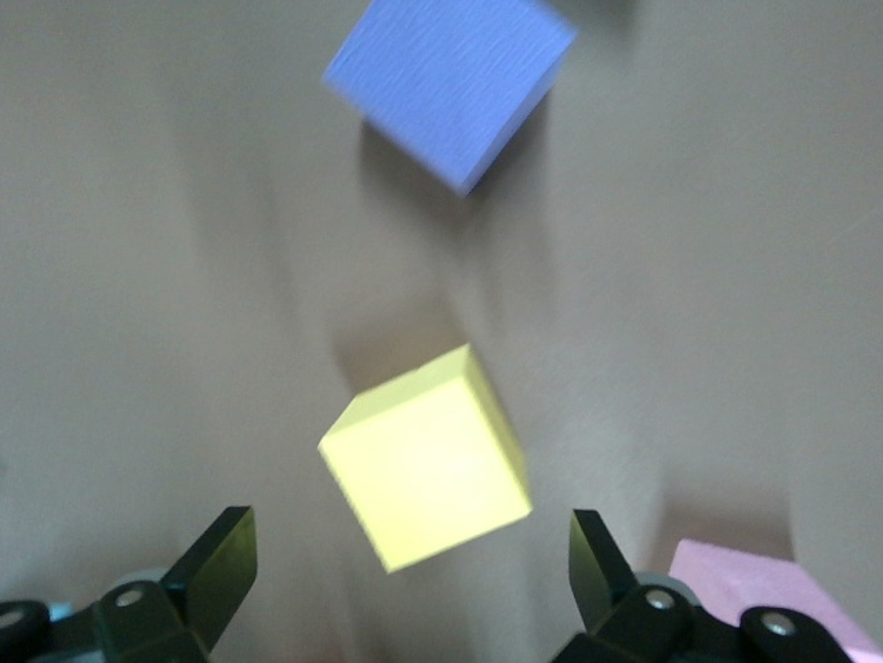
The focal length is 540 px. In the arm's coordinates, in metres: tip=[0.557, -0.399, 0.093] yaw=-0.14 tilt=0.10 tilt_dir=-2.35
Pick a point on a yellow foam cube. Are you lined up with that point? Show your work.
Yellow foam cube: at (424, 456)
Going straight down, the gripper lands at: (425, 481)
Offset right in the image ~ 0.000 m
Offset up in the image ~ 0.010 m
Image right, in the arm's axes = (cos(yaw), sin(yaw)) = (cos(-0.14), sin(-0.14)) = (0.990, -0.140)
Image up, in the arm's axes = (-sin(yaw), cos(yaw)) = (0.140, 0.990)
Move = offset right * image right + offset up * image up = 0.000 * (0.990, -0.140) + 0.010 * (0.140, 0.990) = (0.001, 0.010) m
Target = tip + move = (0.557, -0.399) + (0.001, 0.010) = (0.558, -0.389) m
Distance to move = sqrt(0.001**2 + 0.010**2) = 0.010 m
Lined up (within 0.02 m)? 0.010 < 0.02, so yes
